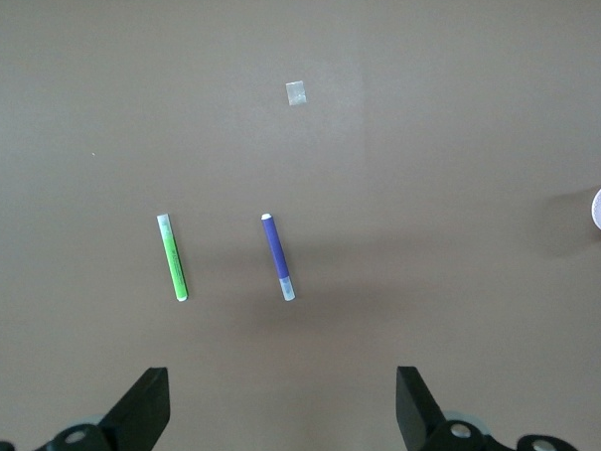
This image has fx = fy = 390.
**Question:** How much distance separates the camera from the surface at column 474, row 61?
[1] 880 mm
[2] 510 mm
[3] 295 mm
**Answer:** [2]

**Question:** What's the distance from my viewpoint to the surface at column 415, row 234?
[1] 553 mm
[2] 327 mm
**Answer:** [1]

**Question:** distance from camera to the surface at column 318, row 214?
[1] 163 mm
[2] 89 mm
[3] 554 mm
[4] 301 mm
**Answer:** [3]

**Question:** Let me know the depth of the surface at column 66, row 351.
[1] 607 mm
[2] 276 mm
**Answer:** [1]

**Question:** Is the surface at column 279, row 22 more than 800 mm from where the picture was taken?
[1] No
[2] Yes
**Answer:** [1]

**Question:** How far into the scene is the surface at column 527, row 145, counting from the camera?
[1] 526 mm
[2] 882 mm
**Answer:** [1]

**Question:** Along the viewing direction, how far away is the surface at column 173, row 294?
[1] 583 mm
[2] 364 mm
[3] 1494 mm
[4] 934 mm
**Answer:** [1]

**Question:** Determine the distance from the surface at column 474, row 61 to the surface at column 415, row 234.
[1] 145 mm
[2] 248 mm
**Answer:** [2]

